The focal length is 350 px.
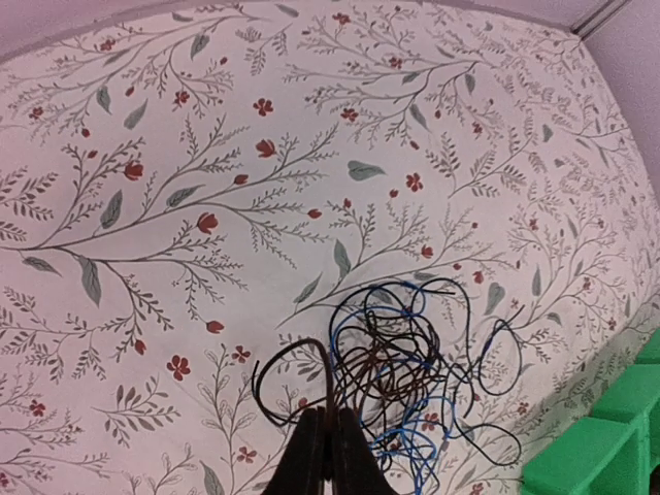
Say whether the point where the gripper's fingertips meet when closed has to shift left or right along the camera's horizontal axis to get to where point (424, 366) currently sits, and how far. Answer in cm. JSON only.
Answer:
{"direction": "right", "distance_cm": 7.6}

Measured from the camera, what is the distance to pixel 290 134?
274mm

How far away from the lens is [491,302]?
28.5cm

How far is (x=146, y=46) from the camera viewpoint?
10.33 inches

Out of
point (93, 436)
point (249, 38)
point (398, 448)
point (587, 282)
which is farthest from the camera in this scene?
point (587, 282)

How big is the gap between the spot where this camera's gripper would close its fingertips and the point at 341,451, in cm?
2.5

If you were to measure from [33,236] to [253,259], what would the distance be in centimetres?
18.1

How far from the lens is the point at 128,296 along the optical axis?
22.1cm

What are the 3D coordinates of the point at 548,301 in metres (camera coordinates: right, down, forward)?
(0.222, 0.059, 0.302)

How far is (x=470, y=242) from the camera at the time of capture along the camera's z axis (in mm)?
292

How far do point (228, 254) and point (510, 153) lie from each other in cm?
29.6

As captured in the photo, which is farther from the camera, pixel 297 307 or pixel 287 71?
pixel 287 71

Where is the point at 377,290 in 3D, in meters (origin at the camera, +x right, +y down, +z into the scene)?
(0.039, 0.036, 0.264)

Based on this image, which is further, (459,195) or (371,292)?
(459,195)

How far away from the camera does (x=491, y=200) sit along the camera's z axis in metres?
0.308

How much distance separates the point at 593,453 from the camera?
21.3 cm

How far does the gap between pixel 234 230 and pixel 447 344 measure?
0.190 m

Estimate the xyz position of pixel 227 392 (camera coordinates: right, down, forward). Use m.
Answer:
(-0.069, 0.104, 0.223)

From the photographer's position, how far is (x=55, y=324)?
7.95 inches

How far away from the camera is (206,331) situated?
22.9 centimetres

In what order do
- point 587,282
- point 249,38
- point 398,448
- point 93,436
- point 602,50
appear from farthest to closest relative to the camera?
point 602,50 > point 587,282 > point 249,38 > point 398,448 > point 93,436

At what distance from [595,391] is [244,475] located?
0.379 meters

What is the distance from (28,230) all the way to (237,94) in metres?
0.207

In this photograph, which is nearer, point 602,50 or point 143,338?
point 143,338

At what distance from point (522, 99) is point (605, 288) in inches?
9.86

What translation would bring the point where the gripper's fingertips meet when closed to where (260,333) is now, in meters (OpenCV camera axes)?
(-0.047, 0.012, 0.144)

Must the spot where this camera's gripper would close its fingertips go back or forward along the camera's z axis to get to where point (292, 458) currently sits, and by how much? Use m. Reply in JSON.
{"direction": "back", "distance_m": 0.027}
